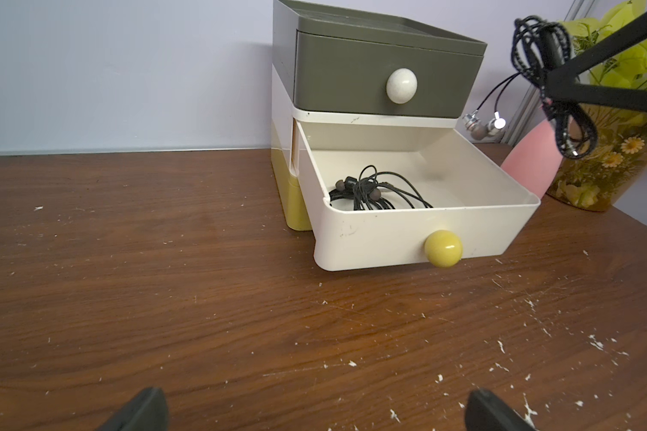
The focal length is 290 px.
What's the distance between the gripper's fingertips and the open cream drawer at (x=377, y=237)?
roughly 0.147m
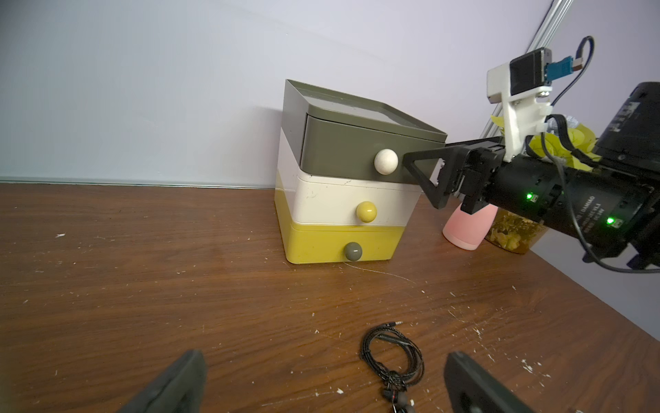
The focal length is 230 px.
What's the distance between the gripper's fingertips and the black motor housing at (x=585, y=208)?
roughly 0.252m
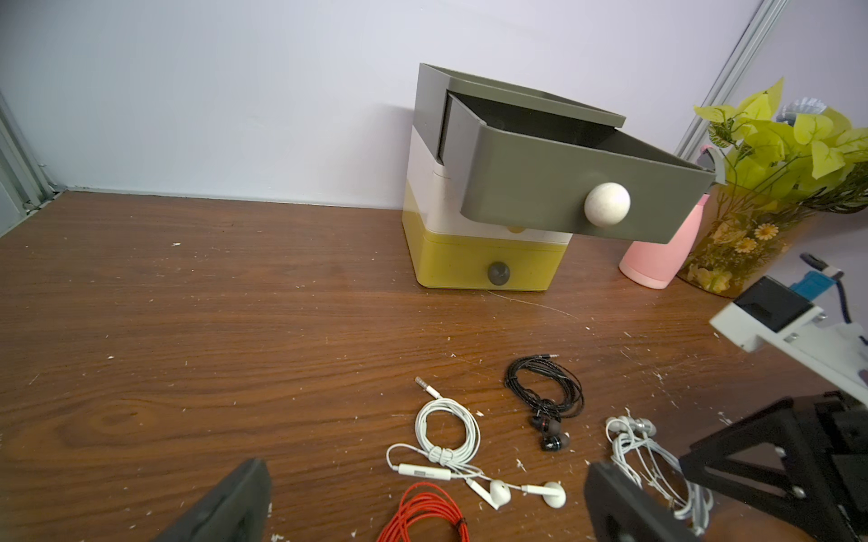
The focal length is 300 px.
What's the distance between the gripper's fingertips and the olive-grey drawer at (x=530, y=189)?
roughly 0.187m
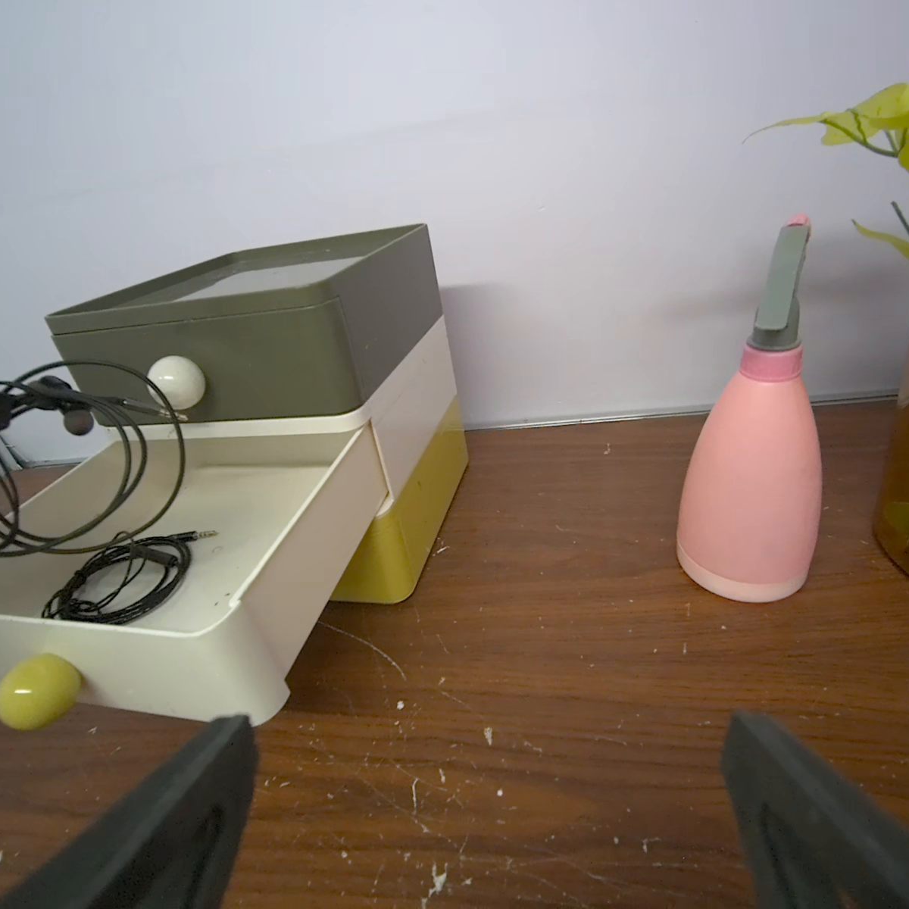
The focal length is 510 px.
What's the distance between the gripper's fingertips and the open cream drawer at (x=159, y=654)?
roughly 0.182m
